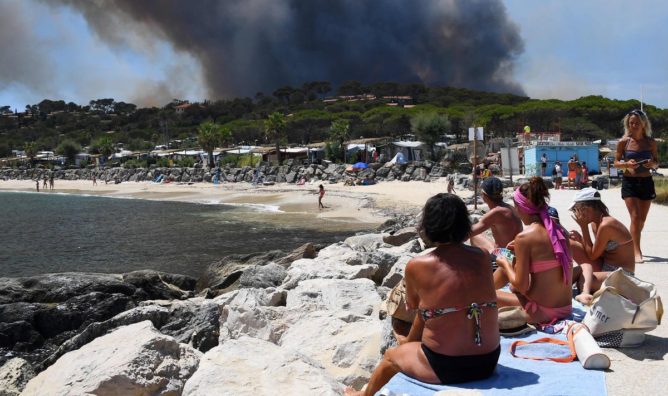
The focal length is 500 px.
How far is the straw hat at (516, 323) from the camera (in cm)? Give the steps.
Opposite edges: (498, 328), (535, 328)
Actual size ~ 29.5 cm
Apparent size = 535 - 498 = 37 px
Distance from the camera = focal length * actual size / apparent size = 500 * 29.5 / 37 = 398.6 cm
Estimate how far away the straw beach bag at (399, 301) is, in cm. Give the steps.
Opposite edges: (396, 284), (411, 323)
Actual size ~ 32.3 cm
Apparent size = sqrt((411 - 396)**2 + (323 - 284)**2) = 42 px
Distance from the camera = focal length * actual size / apparent size = 500 * 32.3 / 42 = 384.5 cm
